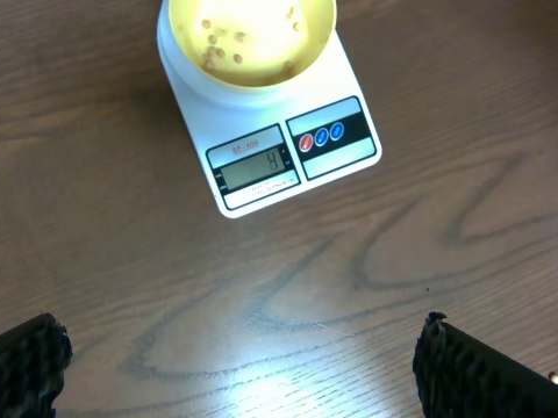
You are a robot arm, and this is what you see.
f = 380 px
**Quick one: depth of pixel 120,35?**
13.1 inches

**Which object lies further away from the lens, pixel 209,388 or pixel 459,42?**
pixel 459,42

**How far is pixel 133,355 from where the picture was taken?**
12.2 inches

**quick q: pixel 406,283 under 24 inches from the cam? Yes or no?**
yes

